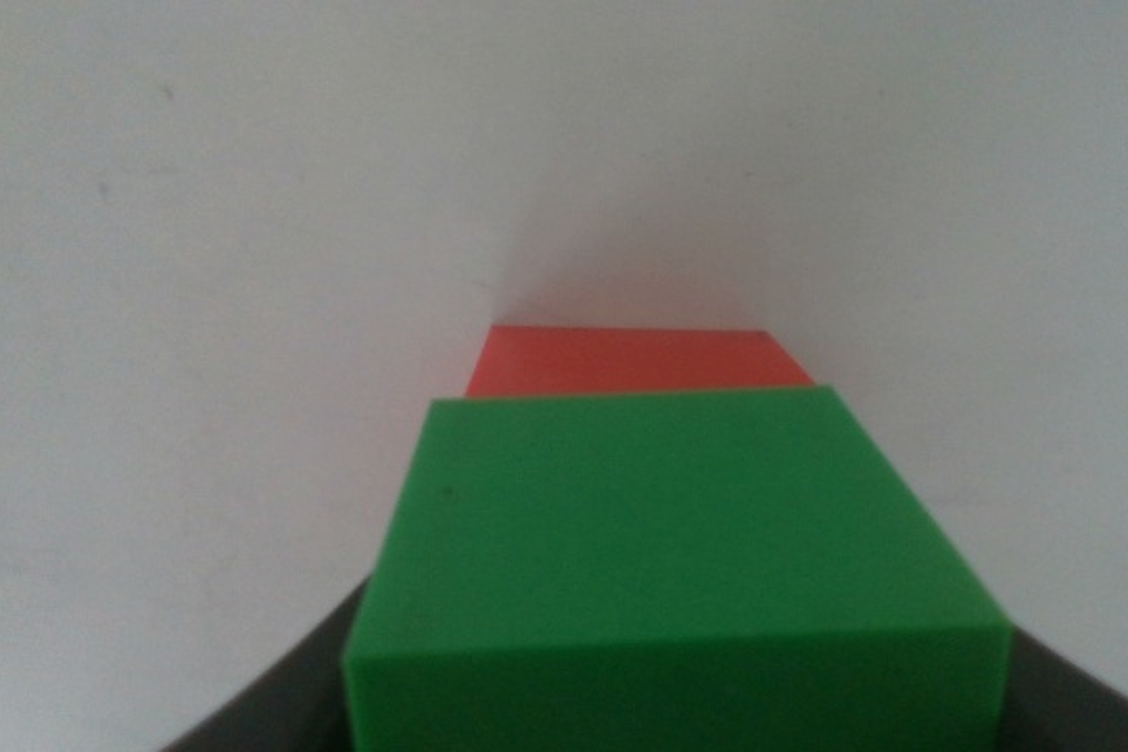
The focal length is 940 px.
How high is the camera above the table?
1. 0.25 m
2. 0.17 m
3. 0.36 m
2
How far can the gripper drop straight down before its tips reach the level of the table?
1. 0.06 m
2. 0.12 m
1
